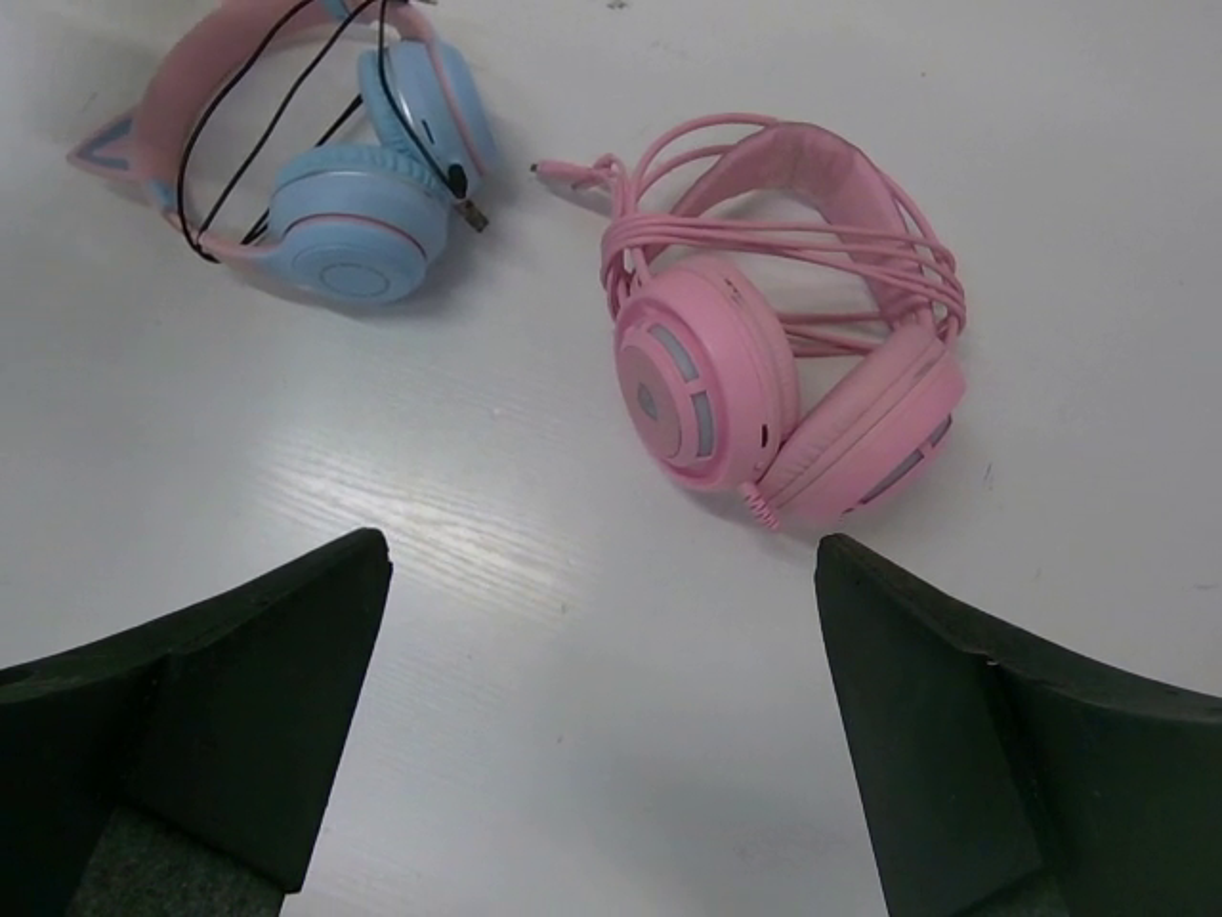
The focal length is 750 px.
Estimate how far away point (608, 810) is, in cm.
35.2
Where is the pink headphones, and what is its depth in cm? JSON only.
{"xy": [707, 363], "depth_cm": 30.0}
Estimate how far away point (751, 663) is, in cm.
36.9
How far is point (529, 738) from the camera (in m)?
0.359
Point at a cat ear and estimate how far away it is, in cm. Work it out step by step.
Location: (104, 153)
Endpoints: (75, 147), (128, 146)
Size in pixels = √((128 - 75)² + (147 - 146)²) = 53 px
Physical size ≈ 2.8 cm
Depth = focal length · physical size / size in pixels = 750 · 2.8 / 53 = 39.6 cm
